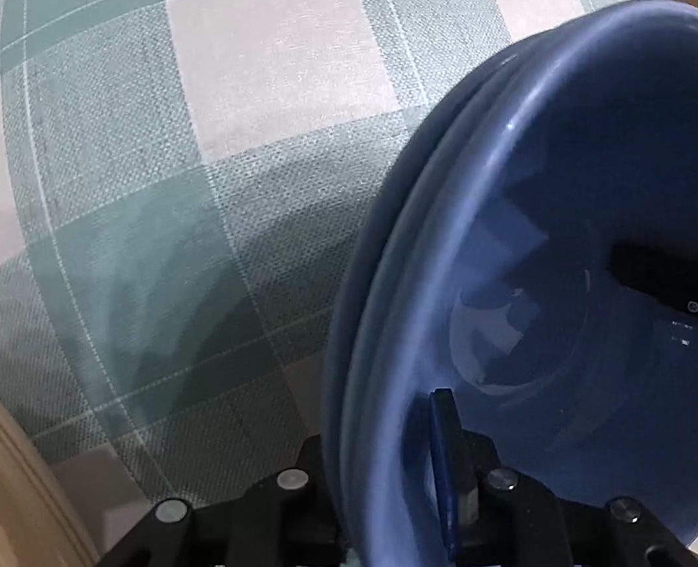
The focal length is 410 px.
Work out how far the checked tablecloth near column 172, row 77 is from the point at column 692, row 533. No need to be exact. Say it as you would aloud.
Answer:
Two hundred sixty-one millimetres
Tell me the distance from the viewpoint to the checked tablecloth near column 172, row 77. No need to be exact. Say it as you would aloud.
Answer:
One hundred fourteen millimetres
Estimate how far from the lens the point at column 692, row 533 is. No need to be exact. Say it as you would aloud.
Answer:
Ninety-two millimetres
Give the depth of the point at column 238, row 68 relative to the camera. No need to be exact. Say it as you would aloud.
Answer:
One hundred twenty-one millimetres
How far from the camera would you say the point at column 169, row 324 is? No need to be exact. Say it as you would aloud.
Answer:
One hundred twenty-two millimetres
